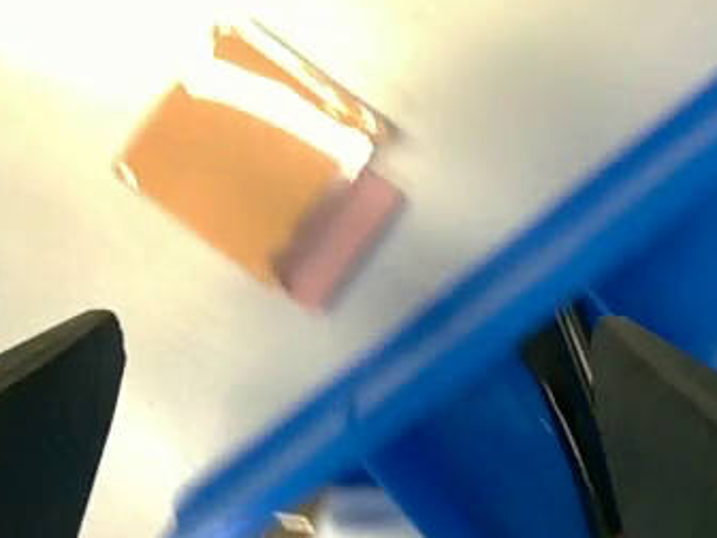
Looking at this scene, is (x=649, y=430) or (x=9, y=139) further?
(x=9, y=139)

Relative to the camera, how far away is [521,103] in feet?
0.95

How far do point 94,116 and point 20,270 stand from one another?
0.06 m

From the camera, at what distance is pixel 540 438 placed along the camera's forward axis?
0.30 meters

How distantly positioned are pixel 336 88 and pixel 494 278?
3.35 inches

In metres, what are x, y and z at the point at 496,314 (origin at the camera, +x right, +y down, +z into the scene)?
(0.034, 0.011, 0.209)

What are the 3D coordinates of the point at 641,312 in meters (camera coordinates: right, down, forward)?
(0.100, 0.015, 0.294)

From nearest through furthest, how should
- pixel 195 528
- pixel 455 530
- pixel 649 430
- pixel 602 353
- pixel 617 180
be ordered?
pixel 649 430 < pixel 602 353 < pixel 195 528 < pixel 617 180 < pixel 455 530

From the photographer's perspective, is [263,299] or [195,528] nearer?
[195,528]

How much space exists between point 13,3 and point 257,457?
17.9 cm

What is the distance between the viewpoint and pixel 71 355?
13.0 centimetres

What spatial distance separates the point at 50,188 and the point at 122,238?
0.103 ft

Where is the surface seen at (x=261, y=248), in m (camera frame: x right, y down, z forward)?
(-0.032, -0.007, 0.281)

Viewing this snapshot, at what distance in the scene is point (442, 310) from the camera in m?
0.28

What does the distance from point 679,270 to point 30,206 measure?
0.763ft

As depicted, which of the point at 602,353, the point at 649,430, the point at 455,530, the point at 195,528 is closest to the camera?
the point at 649,430

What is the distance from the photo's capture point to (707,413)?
0.318ft

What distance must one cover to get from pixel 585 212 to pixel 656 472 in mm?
148

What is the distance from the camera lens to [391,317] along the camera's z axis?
0.997 feet

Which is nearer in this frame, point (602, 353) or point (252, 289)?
point (602, 353)

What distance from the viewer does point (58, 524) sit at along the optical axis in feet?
0.41

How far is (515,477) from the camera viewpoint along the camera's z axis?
1.007 ft

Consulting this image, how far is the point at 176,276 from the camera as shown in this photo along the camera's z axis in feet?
1.00
